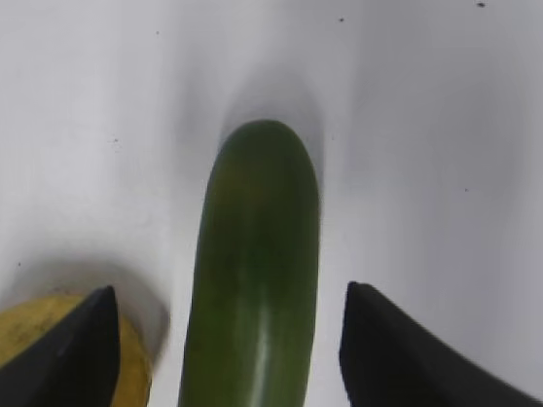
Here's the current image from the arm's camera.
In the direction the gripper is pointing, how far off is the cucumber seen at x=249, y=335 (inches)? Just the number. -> 0.8
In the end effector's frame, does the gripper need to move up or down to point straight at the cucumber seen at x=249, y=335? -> down
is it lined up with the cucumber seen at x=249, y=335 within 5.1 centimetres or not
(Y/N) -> Y
